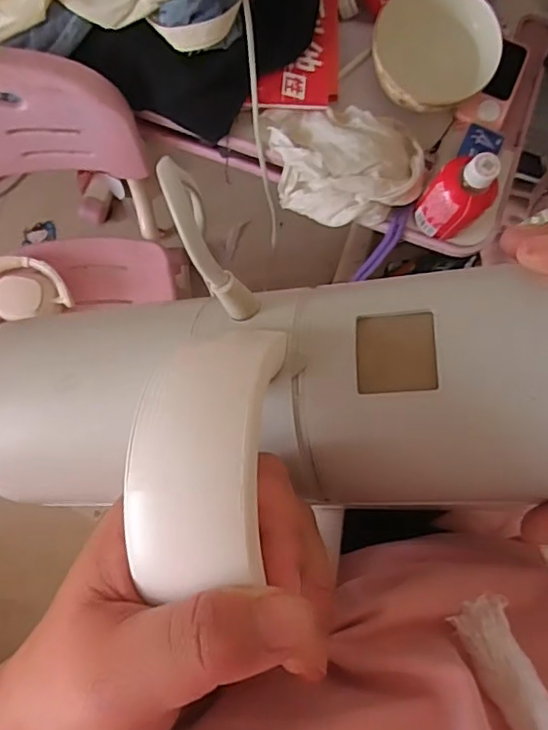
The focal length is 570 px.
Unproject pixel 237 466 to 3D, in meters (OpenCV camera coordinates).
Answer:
(-0.010, 0.027, 0.150)

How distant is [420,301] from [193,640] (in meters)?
0.125

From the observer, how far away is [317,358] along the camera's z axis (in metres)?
0.194

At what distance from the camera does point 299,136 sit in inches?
26.96

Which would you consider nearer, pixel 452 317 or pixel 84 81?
pixel 452 317

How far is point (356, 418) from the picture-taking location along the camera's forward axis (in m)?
0.190

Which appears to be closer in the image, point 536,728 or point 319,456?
point 536,728

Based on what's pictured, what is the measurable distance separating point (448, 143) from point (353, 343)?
0.599m

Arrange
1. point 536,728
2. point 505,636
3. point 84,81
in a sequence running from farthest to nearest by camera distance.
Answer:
1. point 84,81
2. point 505,636
3. point 536,728

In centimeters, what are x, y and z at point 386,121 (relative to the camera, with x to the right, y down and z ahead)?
(13.5, -29.2, 67.8)

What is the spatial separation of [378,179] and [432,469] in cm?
52.0

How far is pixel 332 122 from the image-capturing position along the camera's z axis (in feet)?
2.183

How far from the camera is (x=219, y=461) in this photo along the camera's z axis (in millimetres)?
152

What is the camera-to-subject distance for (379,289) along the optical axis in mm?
199

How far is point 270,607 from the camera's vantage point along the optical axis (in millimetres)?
141

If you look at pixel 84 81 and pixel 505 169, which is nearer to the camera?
pixel 84 81

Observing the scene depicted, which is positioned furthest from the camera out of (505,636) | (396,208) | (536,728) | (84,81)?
(396,208)

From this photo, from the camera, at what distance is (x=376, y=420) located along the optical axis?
0.620ft

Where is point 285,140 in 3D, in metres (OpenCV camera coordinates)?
(0.013, -0.266, 0.670)

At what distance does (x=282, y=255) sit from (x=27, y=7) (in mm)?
728

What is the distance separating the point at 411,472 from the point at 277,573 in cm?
6.4

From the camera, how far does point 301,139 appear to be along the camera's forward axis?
68.4 centimetres

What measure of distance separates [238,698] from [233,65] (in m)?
0.632
